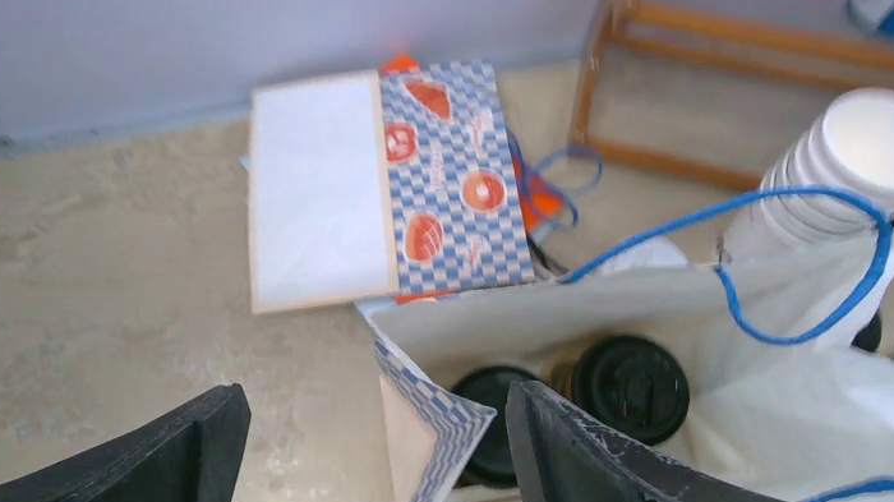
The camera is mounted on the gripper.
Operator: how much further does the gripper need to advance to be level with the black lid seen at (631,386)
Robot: 14.6 cm.
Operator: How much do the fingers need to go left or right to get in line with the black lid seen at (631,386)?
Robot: 17.4 cm to the right.
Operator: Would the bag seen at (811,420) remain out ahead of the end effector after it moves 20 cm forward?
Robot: No.
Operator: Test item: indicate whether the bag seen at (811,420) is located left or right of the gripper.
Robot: Right.
